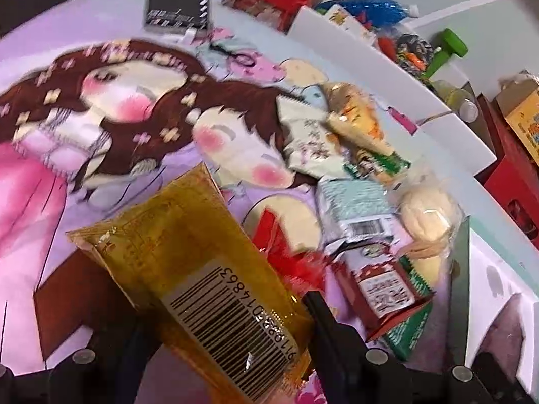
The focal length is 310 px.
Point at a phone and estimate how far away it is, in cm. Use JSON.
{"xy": [178, 4], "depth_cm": 29.3}
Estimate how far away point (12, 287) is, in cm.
15.5
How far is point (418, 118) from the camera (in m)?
0.399
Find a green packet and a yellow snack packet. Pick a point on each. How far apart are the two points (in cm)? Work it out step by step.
Green packet: pixel (403, 339), depth ≈ 19.2 cm
Yellow snack packet: pixel (187, 266), depth ≈ 10.1 cm
Difference across the image ≈ 16.3 cm
Depth difference = 19.2 - 10.1 = 9.1 cm
Total distance = √(difference across the image² + depth difference²) = √(16.3² + 9.1²) = 18.7 cm
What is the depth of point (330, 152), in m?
0.257
